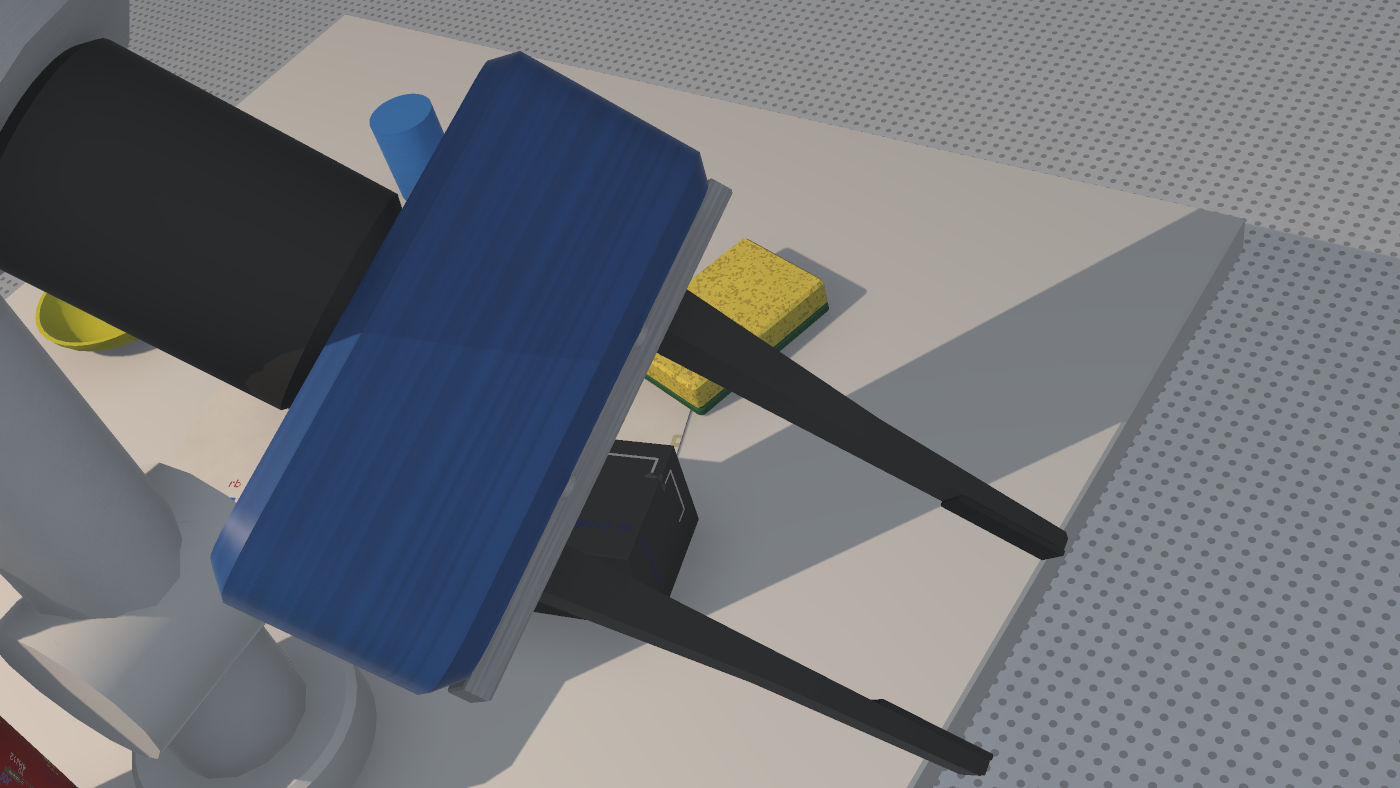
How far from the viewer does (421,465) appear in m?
0.264

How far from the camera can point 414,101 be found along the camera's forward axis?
3.375 feet

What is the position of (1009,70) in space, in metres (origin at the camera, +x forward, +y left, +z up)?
(2.297, -0.492, 0.514)

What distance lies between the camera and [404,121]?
1.014 meters

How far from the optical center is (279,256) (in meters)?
0.265

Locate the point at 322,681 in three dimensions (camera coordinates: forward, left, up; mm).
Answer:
(734, 192, -146)

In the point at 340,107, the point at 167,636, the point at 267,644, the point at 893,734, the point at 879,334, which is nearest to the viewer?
the point at 893,734

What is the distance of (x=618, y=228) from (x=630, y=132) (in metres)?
0.021

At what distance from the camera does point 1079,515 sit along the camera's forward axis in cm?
76.2

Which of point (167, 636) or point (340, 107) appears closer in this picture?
point (167, 636)

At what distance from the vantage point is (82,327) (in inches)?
40.55

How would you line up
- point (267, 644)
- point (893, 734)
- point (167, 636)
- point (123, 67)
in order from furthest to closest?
point (267, 644) → point (167, 636) → point (893, 734) → point (123, 67)

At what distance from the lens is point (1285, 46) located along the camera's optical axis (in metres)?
2.193

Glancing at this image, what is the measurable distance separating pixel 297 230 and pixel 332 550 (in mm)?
60

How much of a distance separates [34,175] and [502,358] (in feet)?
0.292

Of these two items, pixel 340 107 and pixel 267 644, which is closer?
pixel 267 644

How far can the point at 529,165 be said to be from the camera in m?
0.283

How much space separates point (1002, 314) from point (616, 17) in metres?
1.937

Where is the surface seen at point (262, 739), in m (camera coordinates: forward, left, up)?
(0.699, 0.212, -0.167)

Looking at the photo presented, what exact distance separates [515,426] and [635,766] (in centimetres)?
46.6

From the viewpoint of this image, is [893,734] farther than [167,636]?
No

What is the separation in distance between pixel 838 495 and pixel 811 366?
0.101 meters

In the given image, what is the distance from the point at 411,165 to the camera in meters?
1.027
